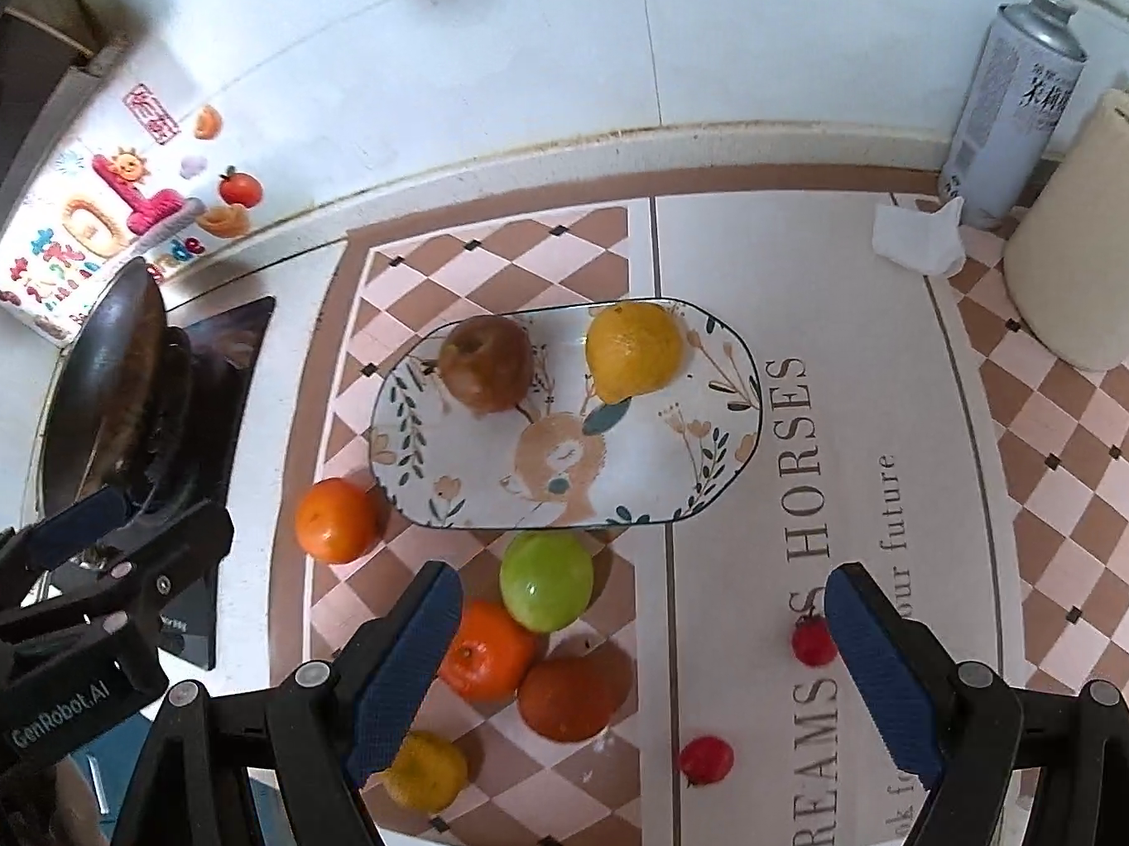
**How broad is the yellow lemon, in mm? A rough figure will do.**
63 millimeters.

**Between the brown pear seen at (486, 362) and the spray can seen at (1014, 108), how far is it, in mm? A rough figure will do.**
445 millimeters.

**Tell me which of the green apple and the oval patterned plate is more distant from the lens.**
The oval patterned plate.

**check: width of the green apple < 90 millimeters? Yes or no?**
Yes.

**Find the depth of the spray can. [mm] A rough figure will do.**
257 millimeters.

